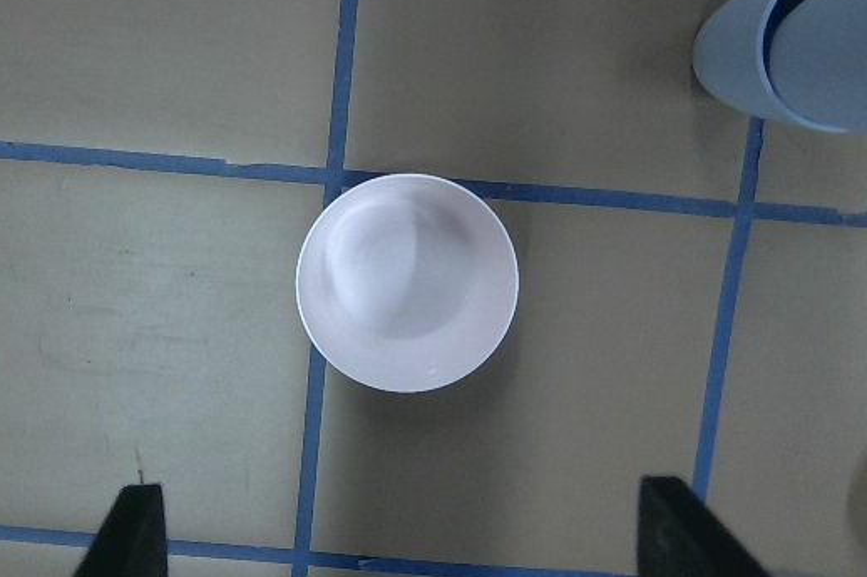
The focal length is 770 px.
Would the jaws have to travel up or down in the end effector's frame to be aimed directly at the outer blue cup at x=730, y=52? It's up.
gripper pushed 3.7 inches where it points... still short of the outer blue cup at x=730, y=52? Yep.
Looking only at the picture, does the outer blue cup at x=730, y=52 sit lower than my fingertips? Nope.
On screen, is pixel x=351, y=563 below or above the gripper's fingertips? In the 2D image, pixel x=351, y=563 is below the gripper's fingertips.
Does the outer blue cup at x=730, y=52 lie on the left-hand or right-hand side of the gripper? Right, no doubt.
